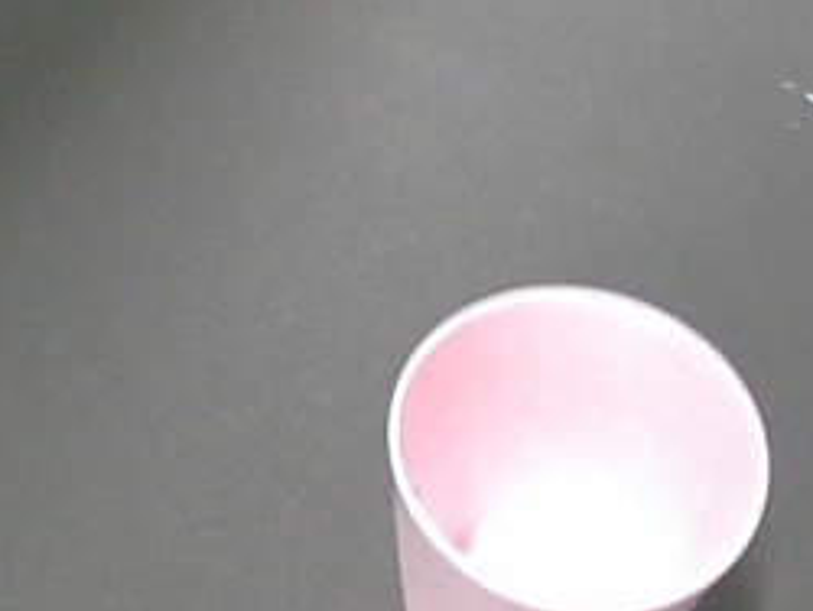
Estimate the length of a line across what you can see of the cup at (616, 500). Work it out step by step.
Physical size ≈ 7.0 cm
Edges: (397, 520), (770, 487)
Size in the image = √((770 − 397)² + (520 − 487)²) = 374 px
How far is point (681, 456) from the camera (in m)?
0.282
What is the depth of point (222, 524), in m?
0.310
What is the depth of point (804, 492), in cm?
34.6
